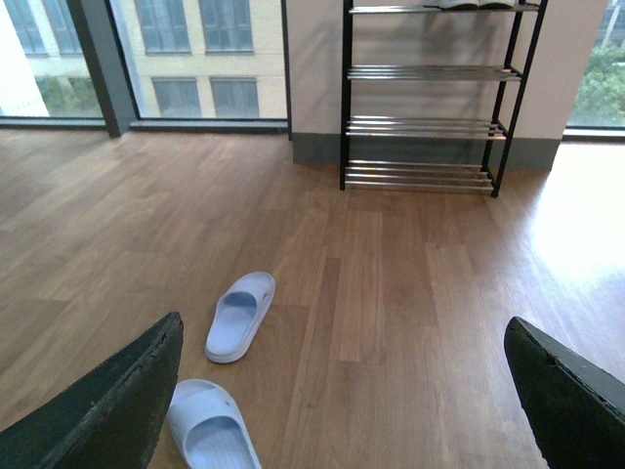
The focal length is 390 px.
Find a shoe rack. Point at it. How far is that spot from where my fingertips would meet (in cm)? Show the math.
Where the fingertips would meet: at (343, 326), depth: about 10.0 cm
Shoe rack: at (358, 173), depth: about 140.7 cm
Forward = object depth - fingertip depth = 140.7 - 10.0 = 130.7 cm
Right of the fingertips: about 15.8 cm
Down from the fingertips: about -26.0 cm
Distance = sqrt(forward^2 + right^2 + down^2) = sqrt(130.7^2 + 15.8^2 + (-26.0)^2) = 134.2 cm
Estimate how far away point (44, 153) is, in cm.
166.3
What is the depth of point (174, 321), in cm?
9.4
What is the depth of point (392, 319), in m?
0.802
